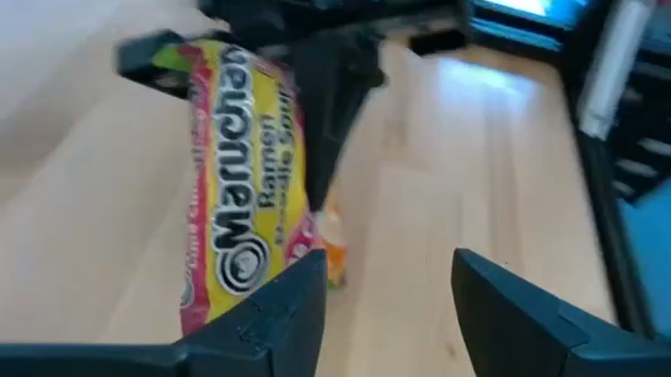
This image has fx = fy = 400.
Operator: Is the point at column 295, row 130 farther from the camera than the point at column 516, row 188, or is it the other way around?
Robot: Depth comparison of the point at column 295, row 130 and the point at column 516, row 188: the farther is the point at column 516, row 188.
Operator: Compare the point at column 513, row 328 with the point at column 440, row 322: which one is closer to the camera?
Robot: Looking at the point at column 513, row 328 and the point at column 440, row 322, the camera sits closer to the point at column 513, row 328.
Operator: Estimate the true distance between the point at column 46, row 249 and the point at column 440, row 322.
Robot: A straight line from the point at column 46, row 249 to the point at column 440, row 322 would be 0.259 m long.
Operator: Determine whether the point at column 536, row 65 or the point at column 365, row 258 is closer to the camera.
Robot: Between the point at column 536, row 65 and the point at column 365, row 258, the one closer to the camera is the point at column 365, row 258.
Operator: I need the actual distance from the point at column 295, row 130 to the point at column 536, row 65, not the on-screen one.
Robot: The distance separating the point at column 295, row 130 and the point at column 536, row 65 is roughly 0.404 m.
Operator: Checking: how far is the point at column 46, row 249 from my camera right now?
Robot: Measured from the camera, the point at column 46, row 249 is 0.256 m away.
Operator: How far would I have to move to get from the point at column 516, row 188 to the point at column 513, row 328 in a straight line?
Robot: A string stretched from the point at column 516, row 188 to the point at column 513, row 328 would measure 0.302 m.
